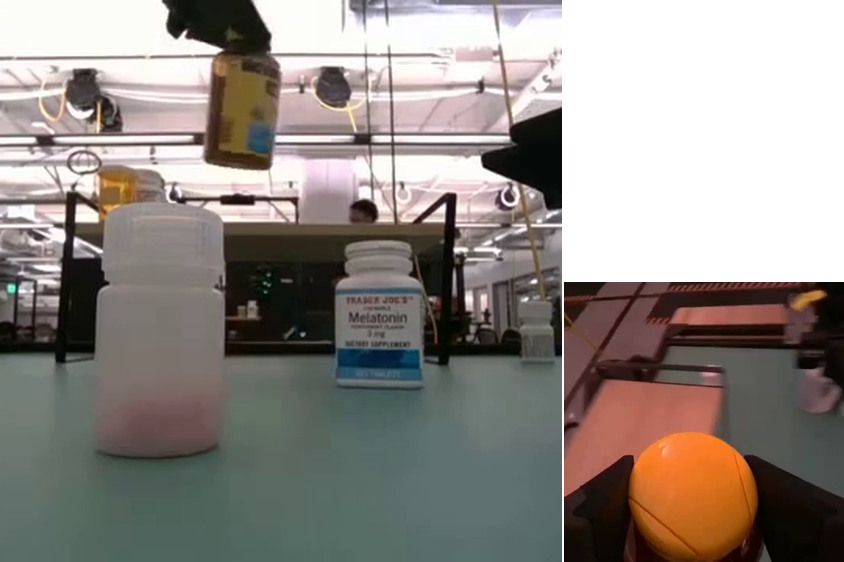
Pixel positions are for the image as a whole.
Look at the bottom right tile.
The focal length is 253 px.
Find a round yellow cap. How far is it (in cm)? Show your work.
Position in the image: (692, 496)
Opposite edges: (629, 496), (757, 496)
Apparent span = 757 - 629 = 128 px
True span ≈ 4.4 cm
Distance = focal length × true span / apparent span = 253 × 4.4 / 128 = 8.7 cm
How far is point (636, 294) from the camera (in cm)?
264.1
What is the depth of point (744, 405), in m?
0.507
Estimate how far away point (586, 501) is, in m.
0.067
